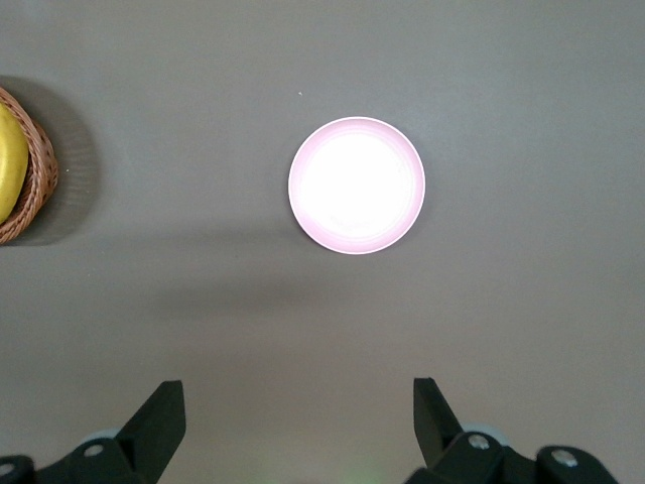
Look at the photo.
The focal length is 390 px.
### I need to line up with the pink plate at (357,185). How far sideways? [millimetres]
right: 63 millimeters

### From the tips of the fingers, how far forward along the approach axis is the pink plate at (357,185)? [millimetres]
428 millimeters

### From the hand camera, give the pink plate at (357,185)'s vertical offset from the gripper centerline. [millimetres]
up: 98 millimeters

